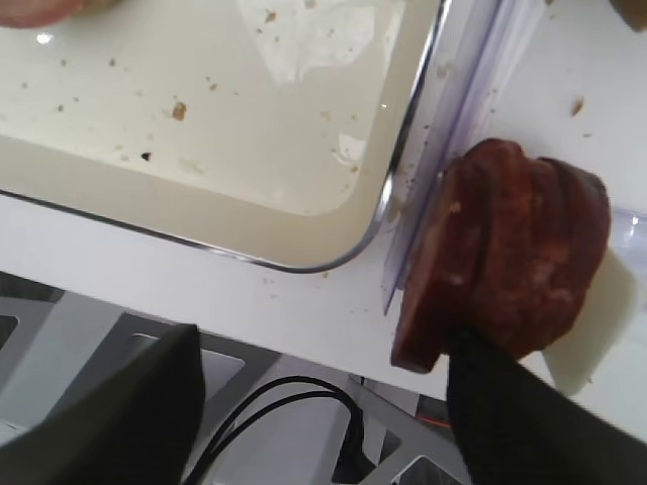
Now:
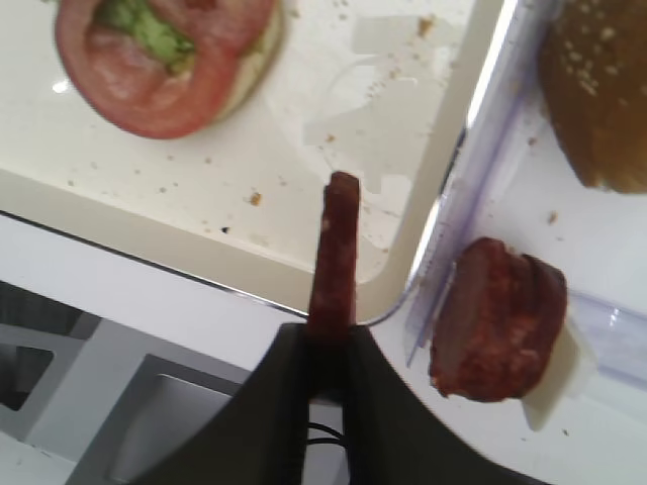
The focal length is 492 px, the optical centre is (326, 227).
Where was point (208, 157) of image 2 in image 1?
[112, 57]
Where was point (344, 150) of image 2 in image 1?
[288, 30]
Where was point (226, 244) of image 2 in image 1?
[150, 174]
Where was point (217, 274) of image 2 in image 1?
[138, 213]
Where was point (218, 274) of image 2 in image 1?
[139, 213]
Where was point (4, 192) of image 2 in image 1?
out of view
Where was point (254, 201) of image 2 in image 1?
[177, 114]
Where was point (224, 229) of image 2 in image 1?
[145, 156]
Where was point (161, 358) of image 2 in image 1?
[138, 317]
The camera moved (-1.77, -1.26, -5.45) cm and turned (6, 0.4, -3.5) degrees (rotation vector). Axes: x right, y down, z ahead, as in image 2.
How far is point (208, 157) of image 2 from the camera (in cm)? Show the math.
Match in image 1: (112, 57)
Lens distortion: small
Corrected for the turn = (112, 57) rotated by (-6, -0.4, 3.5) degrees = (124, 100)
Shift in x = 124 - 208 = -84 px
Pixels from centre = 124 - 326 = -202 px
Depth = (focal length × move right - pixels from centre × move ahead) / shift = (492 × (-1.77) - (-202) × (-5.45)) / (-84) = (-870.84 - 1100.9) / (-84) = -1971.74 / (-84) = 23.5 cm
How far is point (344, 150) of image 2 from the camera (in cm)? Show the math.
Match in image 1: (288, 30)
Lens distortion: small
Corrected for the turn = (288, 30) rotated by (-6, -0.4, 3.5) degrees = (296, 86)
Shift in y = 86 - 150 = -64 px
Pixels from centre = 86 - 227 = -141 px
Depth = (focal length × move down - pixels from centre × move ahead) / shift = (492 × (-1.26) - (-141) × (-5.45)) / (-64) = (-619.92 - 768.45) / (-64) = -1388.37 / (-64) = 21.7 cm
